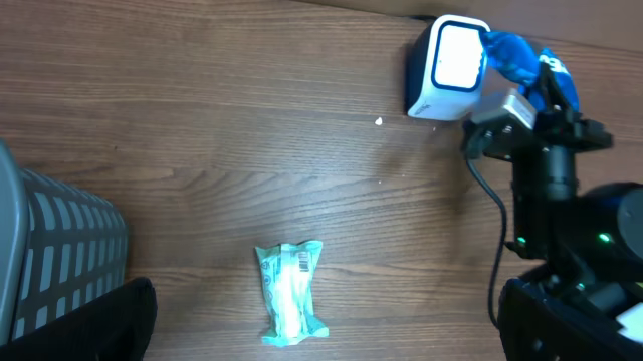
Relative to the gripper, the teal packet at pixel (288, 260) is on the left.
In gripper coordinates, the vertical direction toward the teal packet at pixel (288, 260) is down.
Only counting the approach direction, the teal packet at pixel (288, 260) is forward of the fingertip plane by 9.8 in.
